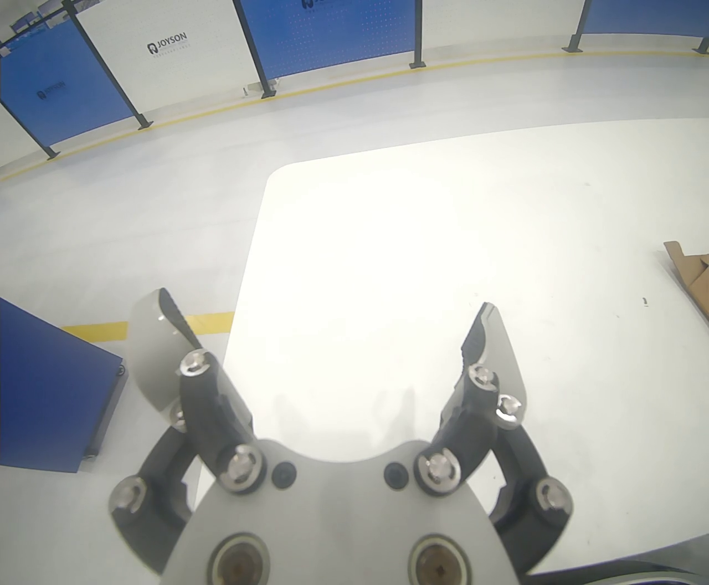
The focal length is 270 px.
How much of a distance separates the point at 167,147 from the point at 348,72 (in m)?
1.909

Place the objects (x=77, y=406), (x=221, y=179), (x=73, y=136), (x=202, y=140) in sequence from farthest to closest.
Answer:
(x=73, y=136) > (x=202, y=140) > (x=221, y=179) > (x=77, y=406)

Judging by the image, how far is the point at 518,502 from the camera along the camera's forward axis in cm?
6.9

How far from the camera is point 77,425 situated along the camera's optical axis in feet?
3.077

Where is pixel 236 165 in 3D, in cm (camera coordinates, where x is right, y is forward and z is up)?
(-80.4, 195.3, 94.7)

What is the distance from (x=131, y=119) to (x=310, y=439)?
13.396ft

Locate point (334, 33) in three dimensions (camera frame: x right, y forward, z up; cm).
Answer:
(-8.8, 229.1, 236.0)

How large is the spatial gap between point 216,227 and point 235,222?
0.120 meters

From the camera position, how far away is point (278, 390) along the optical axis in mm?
288

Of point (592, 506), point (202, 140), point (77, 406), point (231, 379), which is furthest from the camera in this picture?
point (202, 140)

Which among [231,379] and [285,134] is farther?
[285,134]

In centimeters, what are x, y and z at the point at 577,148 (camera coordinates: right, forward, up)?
(39.9, 42.6, 24.6)

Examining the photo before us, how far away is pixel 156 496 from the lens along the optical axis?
0.223ft

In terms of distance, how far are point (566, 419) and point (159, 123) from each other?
12.964 feet

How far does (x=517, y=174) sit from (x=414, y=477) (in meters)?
0.496

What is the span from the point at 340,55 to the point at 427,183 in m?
2.922

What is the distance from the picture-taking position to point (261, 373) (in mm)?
303

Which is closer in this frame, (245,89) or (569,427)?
(569,427)

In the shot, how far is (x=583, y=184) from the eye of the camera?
37.9cm

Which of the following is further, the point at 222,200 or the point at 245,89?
the point at 245,89

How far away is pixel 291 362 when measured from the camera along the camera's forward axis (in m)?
0.303

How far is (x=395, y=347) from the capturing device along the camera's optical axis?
0.291m

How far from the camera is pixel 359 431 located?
9.93 inches
